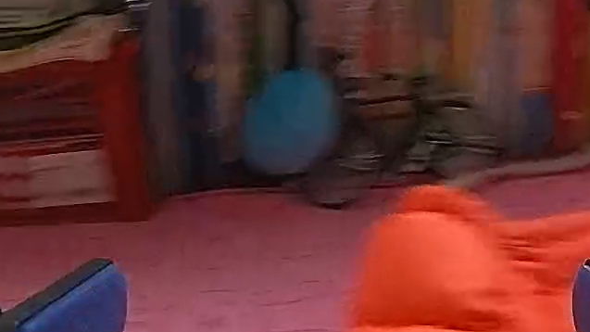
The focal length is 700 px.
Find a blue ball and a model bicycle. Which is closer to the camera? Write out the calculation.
Blue ball: at (291, 125), depth ≈ 49.1 cm
Model bicycle: at (399, 125), depth ≈ 55.0 cm
Comparison: 49.1 < 55.0
Closer: blue ball
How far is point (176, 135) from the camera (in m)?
0.506
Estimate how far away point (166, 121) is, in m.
0.501
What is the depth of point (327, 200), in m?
0.505
